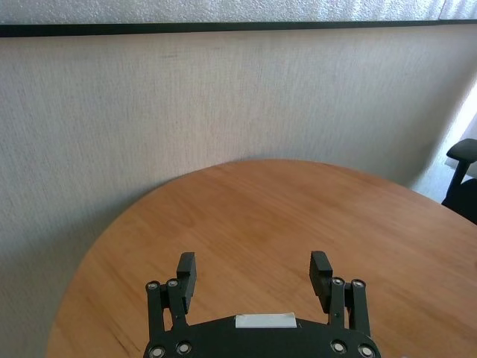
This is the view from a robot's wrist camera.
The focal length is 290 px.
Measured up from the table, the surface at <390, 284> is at 0 millimeters.
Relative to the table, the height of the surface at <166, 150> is 57 millimeters.
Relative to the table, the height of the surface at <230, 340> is 189 millimeters.
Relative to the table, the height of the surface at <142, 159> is 51 millimeters.
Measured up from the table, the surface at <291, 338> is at 193 millimeters.
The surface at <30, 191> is 44 millimeters above the table.
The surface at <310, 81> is 137 millimeters above the table.
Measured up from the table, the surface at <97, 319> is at 0 millimeters.
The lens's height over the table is 295 millimeters.
